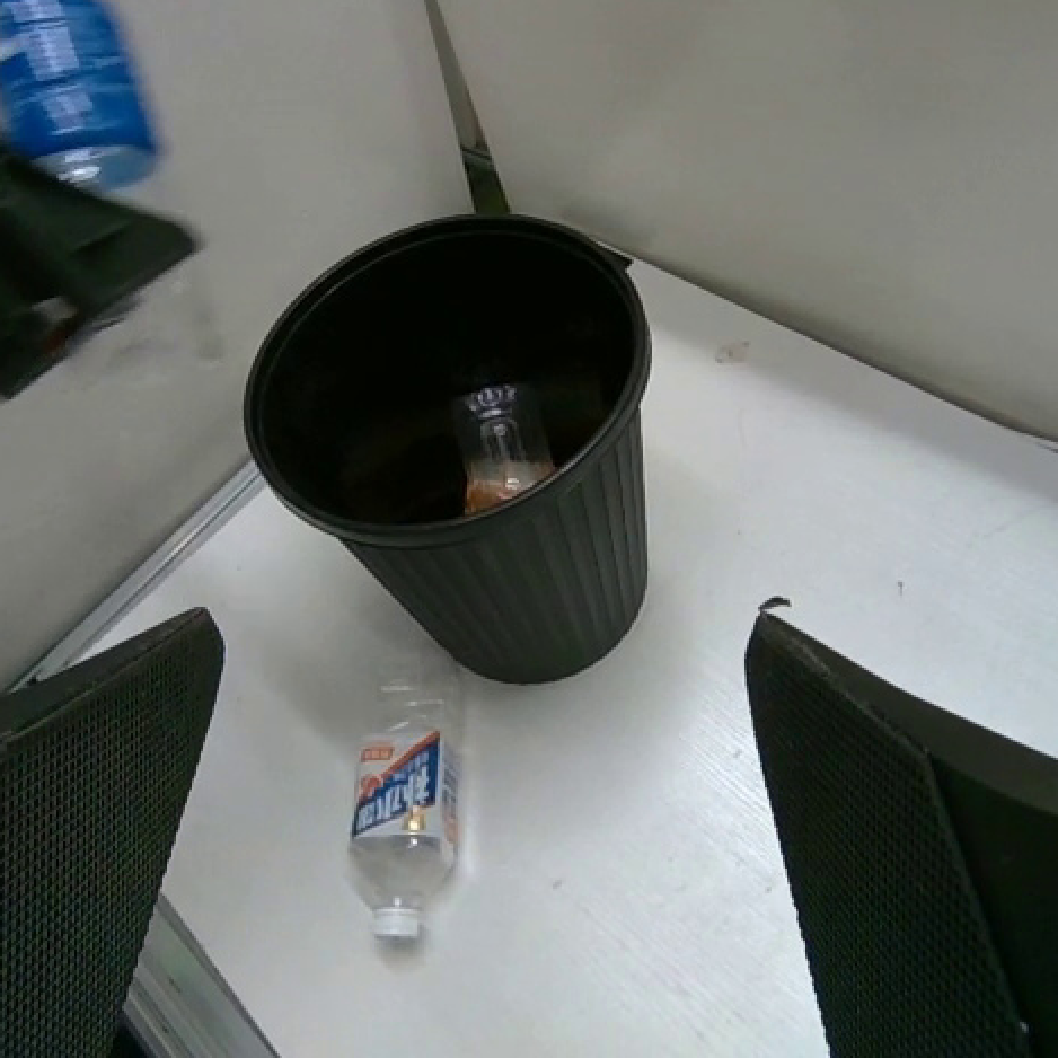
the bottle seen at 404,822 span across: 6.9 centimeters
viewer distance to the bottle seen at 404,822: 57.9 centimeters
